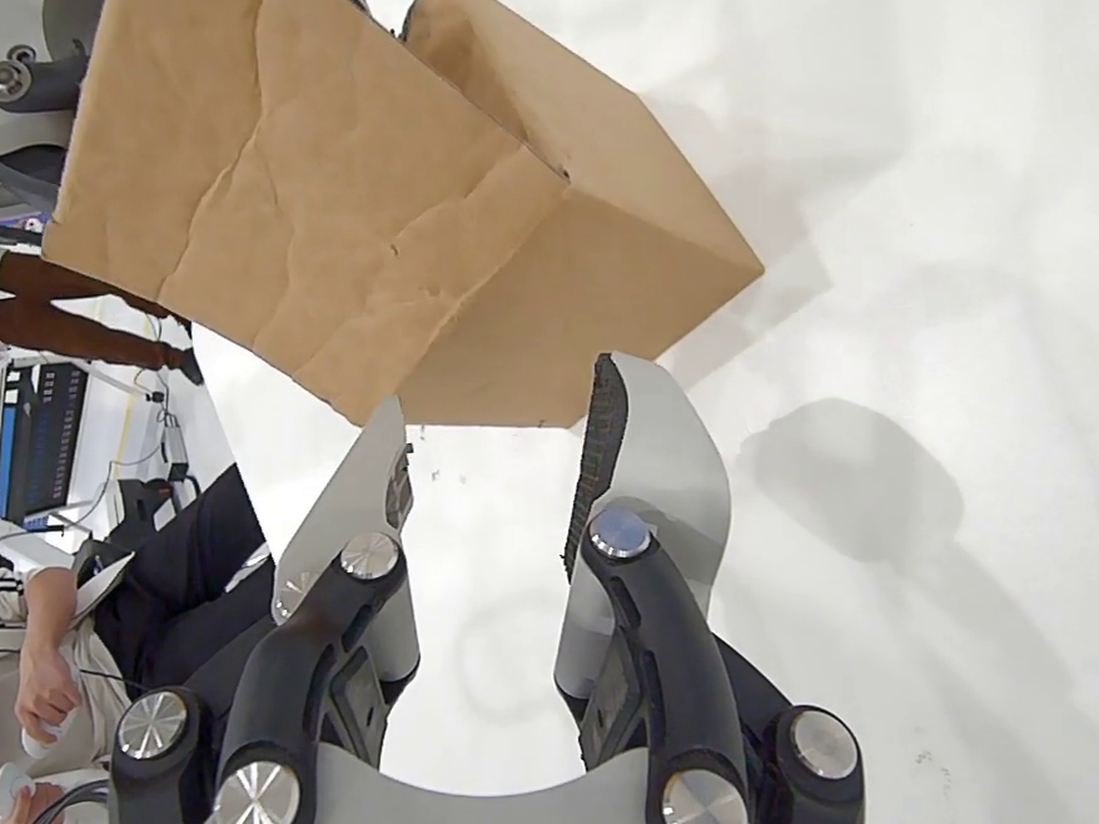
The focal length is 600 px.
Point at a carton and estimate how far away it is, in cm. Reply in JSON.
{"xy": [342, 179], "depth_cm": 11.5}
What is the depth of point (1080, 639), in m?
0.104
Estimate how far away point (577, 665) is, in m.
0.092
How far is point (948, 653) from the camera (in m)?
0.120
